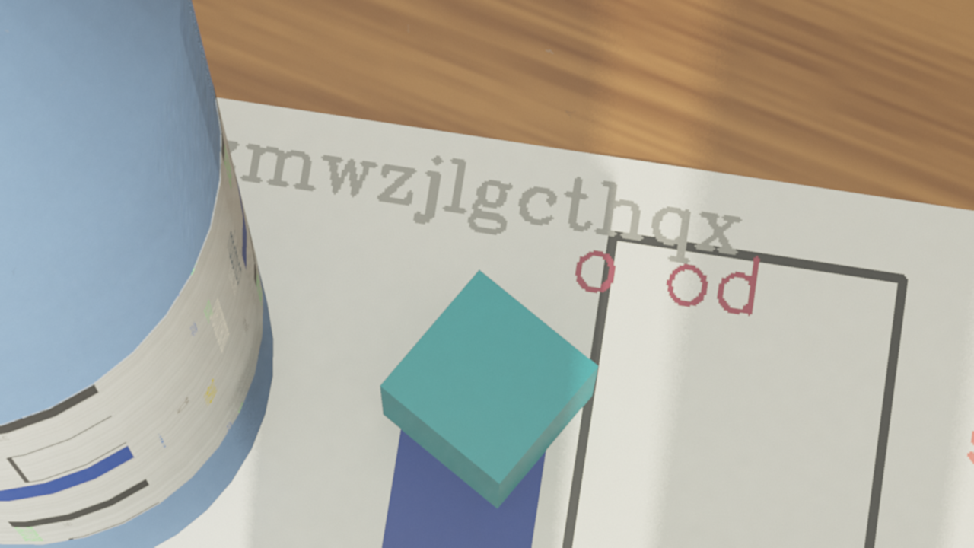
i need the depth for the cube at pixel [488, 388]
24.7 in
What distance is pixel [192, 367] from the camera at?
21.5 in
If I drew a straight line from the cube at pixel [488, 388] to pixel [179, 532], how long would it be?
2.8 in
